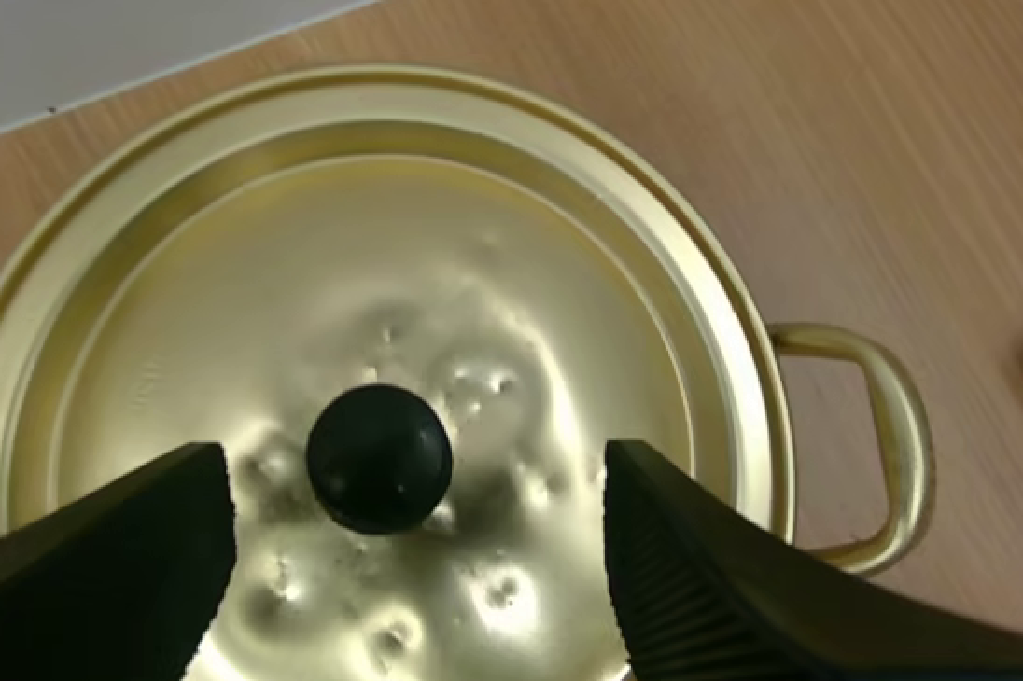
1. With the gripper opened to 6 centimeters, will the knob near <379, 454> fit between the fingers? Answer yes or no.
yes
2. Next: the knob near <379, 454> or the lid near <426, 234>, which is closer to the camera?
the knob
